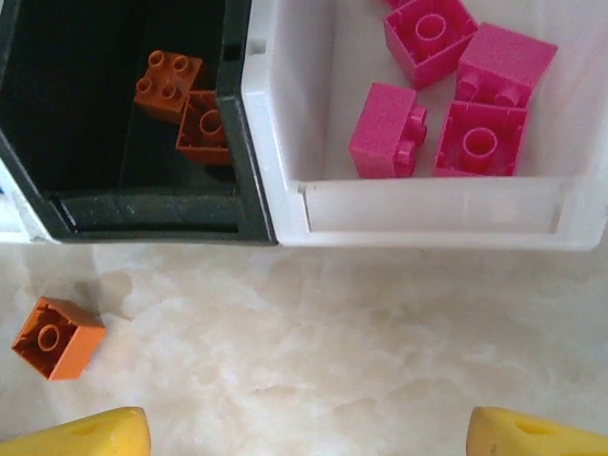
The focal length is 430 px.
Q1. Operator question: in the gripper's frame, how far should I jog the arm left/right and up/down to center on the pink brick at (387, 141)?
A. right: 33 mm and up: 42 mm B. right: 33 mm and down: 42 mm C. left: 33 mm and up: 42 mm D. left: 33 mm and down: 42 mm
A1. A

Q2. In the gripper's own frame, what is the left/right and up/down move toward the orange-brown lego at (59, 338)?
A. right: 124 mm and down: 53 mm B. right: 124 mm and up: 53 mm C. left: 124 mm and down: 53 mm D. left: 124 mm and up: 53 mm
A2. C

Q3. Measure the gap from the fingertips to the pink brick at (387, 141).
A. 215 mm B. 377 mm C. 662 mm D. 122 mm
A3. D

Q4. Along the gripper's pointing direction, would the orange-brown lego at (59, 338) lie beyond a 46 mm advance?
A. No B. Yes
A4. B

